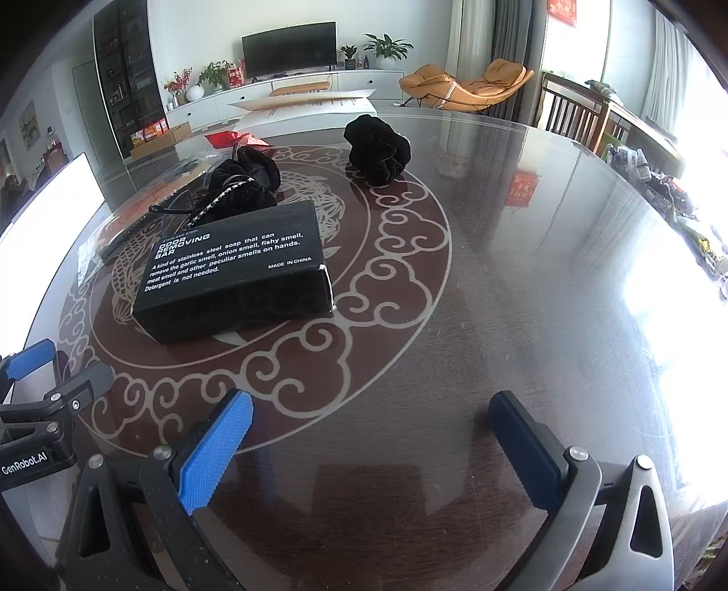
Q: Along the viewing direction, how far away is the point at column 325, row 178? Round it.
A: I'd say 8 inches.
Q: Between the point at column 325, row 178 and the point at column 249, row 361, what's the distance? Round it.
A: I'd say 6 inches.
Q: The point at column 320, row 217 is how far from the camera? Round it.
A: 7 inches, roughly.
Q: Looking from the camera, how much further away is the point at column 166, row 229 than the point at column 213, row 378? Round it.
A: Depth difference is 3 inches.
Q: Give the depth of the point at column 249, row 361 relative to the camera. Round it.
A: Around 4 inches.
Q: I'd like the distance from the camera to the point at column 267, row 81. Round it.
A: Around 62 inches.
Q: Find the depth of the point at column 583, row 286. Round it.
A: Roughly 5 inches.
